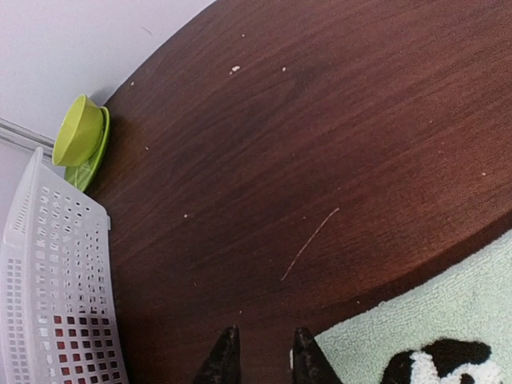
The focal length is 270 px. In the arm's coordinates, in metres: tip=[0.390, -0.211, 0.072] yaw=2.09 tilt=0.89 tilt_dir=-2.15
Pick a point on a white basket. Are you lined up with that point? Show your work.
White basket: pixel (59, 339)
Going straight down, the gripper lands at: (315, 322)
Gap right in the image ≈ -0.174 m
Gap up in the image ≈ -0.034 m
Image right, in the arm's axes = (cos(yaw), sin(yaw)) = (cos(2.09), sin(2.09)) = (-0.496, 0.868)
Image up, in the arm's axes = (-sin(yaw), cos(yaw)) = (-0.868, -0.496)
Move = gap right × image right + gap up × image up = -0.174 × (-0.496, 0.868) + (-0.034) × (-0.868, -0.496) = (0.116, -0.134) m
Target = tip + move = (0.390, -0.211) + (0.116, -0.134) = (0.506, -0.345) m
Length of the move = √(0.116² + (-0.134)²) = 0.177 m
Lined up (within 0.02 m)? 0.177 ≥ 0.02, so no
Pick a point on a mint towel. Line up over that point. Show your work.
Mint towel: pixel (459, 311)
Going straight down, the gripper lands at: (315, 322)
Gap right in the image ≈ 0.079 m
Gap up in the image ≈ 0.002 m
Image right, in the arm's axes = (cos(yaw), sin(yaw)) = (cos(2.09), sin(2.09)) = (-0.496, 0.868)
Image up, in the arm's axes = (-sin(yaw), cos(yaw)) = (-0.868, -0.496)
Move = gap right × image right + gap up × image up = 0.079 × (-0.496, 0.868) + 0.002 × (-0.868, -0.496) = (-0.041, 0.068) m
Target = tip + move = (0.390, -0.211) + (-0.041, 0.068) = (0.349, -0.143) m
Length of the move = √((-0.041)² + 0.068²) = 0.079 m
Lined up before the move (within 0.02 m)? 0.079 ≥ 0.02, so no
